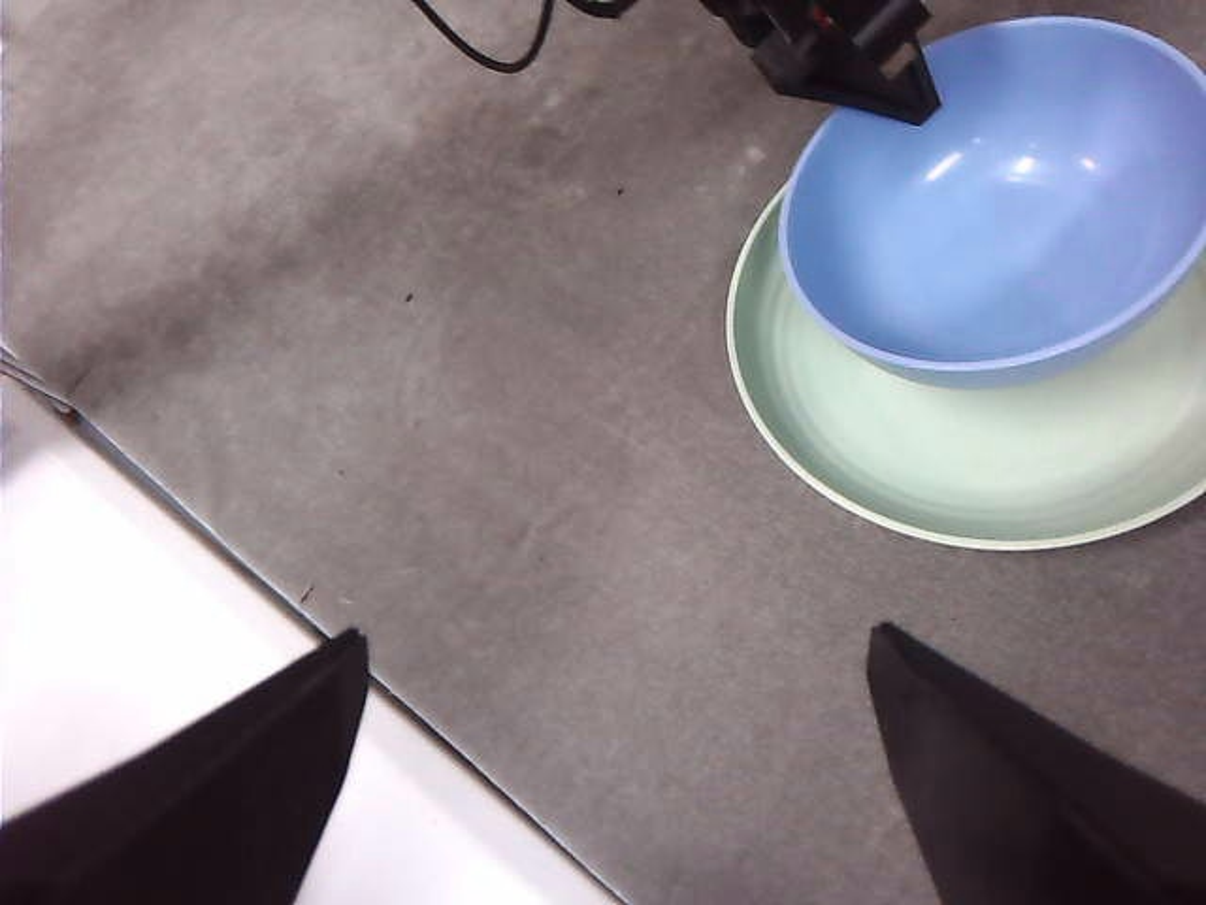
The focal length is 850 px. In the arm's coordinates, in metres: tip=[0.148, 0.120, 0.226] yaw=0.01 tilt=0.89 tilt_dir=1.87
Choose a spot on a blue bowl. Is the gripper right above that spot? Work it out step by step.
Blue bowl: pixel (1001, 191)
Spot straight below the gripper: (812, 791)
Error right in the picture ≈ 0.097 m
Error up in the picture ≈ 0.215 m
Picture right, in the arm's axes = (cos(yaw), sin(yaw)) = (cos(0.01), sin(0.01)) = (1.000, 0.010)
Picture up, in the arm's axes = (-sin(yaw), cos(yaw)) = (-0.010, 1.000)
Move = error right × picture right + error up × picture up = 0.097 × (1.000, 0.010) + 0.215 × (-0.010, 1.000) = (0.095, 0.216) m
Target = tip + move = (0.148, 0.120) + (0.095, 0.216) = (0.243, 0.336) m
Length of the move = √(0.095² + 0.216²) = 0.236 m
Lined up (within 0.02 m)? 0.236 ≥ 0.02, so no
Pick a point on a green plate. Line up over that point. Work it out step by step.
Green plate: pixel (943, 472)
Spot straight below the gripper: (812, 791)
Error right in the picture ≈ 0.060 m
Error up in the picture ≈ 0.111 m
Picture right, in the arm's axes = (cos(yaw), sin(yaw)) = (cos(0.01), sin(0.01)) = (1.000, 0.010)
Picture up, in the arm's axes = (-sin(yaw), cos(yaw)) = (-0.010, 1.000)
Move = error right × picture right + error up × picture up = 0.060 × (1.000, 0.010) + 0.111 × (-0.010, 1.000) = (0.059, 0.112) m
Target = tip + move = (0.148, 0.120) + (0.059, 0.112) = (0.207, 0.232) m
Length of the move = √(0.059² + 0.112²) = 0.127 m
Lined up before the move (within 0.02 m)? 0.127 ≥ 0.02, so no
